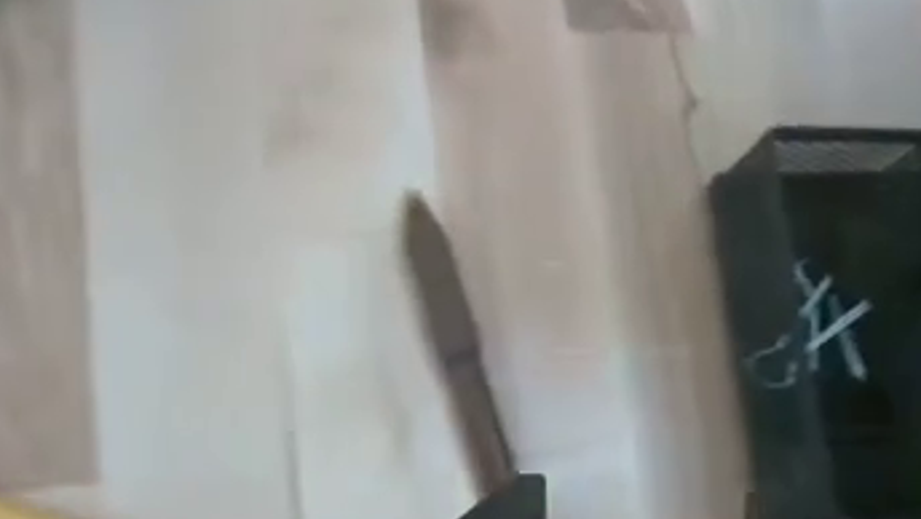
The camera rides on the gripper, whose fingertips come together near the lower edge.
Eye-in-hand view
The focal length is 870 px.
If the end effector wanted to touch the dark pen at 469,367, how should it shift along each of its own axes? Left: 1.4 in, then down: 1.0 in, then forward: 4.6 in
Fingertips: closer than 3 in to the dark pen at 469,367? Nope
